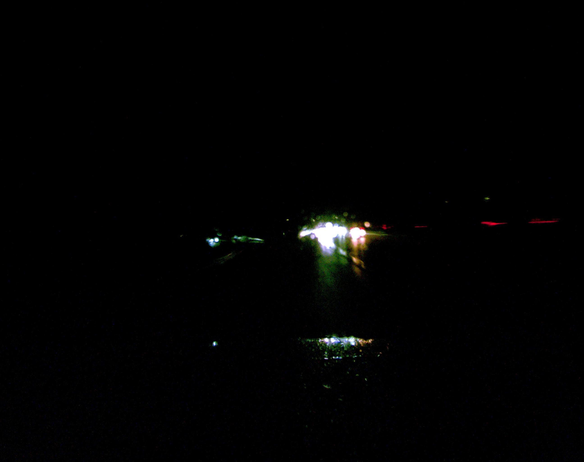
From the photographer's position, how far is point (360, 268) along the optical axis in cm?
840

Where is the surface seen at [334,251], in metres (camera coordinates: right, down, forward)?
(3.00, 1.30, 14.99)

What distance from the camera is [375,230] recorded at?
155ft

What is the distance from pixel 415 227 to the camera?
1230 inches

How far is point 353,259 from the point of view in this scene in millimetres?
10981

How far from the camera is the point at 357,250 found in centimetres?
1536

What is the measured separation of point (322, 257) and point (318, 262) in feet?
6.18

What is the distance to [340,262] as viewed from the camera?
10084 millimetres

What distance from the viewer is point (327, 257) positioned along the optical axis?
12.3 metres

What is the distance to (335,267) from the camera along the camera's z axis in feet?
29.2

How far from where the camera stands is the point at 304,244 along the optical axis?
79.2 feet

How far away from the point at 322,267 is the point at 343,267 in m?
0.97

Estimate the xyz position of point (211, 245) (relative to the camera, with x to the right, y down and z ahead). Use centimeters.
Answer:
(-1521, 228, 3823)

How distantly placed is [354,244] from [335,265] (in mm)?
11902

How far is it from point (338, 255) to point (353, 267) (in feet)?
14.0

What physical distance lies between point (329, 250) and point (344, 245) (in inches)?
189

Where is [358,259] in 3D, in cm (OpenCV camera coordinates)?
(339, 138, 1068)
